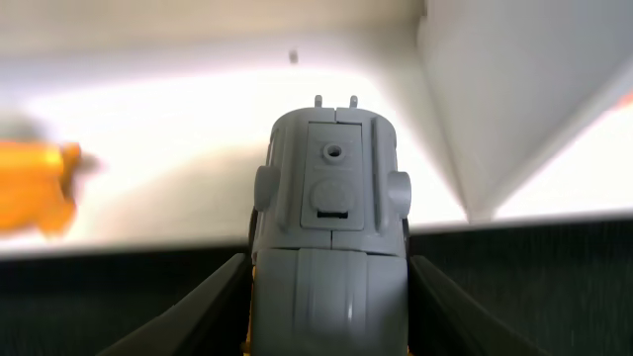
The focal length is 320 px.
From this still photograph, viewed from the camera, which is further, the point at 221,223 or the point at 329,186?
the point at 221,223

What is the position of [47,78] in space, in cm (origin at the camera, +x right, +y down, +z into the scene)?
(-24.3, -9.3, 29.5)

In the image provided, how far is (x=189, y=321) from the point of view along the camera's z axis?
6.0 centimetres

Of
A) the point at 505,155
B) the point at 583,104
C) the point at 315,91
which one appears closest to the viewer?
the point at 583,104

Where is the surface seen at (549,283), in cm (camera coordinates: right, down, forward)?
(20.5, 8.9, 27.1)

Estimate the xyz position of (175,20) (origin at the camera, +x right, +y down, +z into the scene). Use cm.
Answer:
(-11.8, -14.0, 28.1)

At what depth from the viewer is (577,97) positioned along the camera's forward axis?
0.378 feet

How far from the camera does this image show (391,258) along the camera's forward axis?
0.081m

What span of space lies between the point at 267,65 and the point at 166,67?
0.307 feet

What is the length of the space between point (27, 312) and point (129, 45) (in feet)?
0.859

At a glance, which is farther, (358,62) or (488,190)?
(358,62)

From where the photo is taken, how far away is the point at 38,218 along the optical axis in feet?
0.649

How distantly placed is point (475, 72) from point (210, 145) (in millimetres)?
185

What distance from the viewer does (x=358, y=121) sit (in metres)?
0.099

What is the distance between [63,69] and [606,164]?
1.471 ft

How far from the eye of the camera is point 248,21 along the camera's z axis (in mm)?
286

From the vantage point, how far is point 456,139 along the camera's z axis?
0.217 m

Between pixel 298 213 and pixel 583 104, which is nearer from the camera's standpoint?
pixel 298 213

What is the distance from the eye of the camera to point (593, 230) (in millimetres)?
289

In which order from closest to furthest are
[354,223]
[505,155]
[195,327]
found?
[195,327] < [354,223] < [505,155]

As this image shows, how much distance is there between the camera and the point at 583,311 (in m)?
0.259

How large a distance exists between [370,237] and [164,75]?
272mm

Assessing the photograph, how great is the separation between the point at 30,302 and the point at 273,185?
0.335m
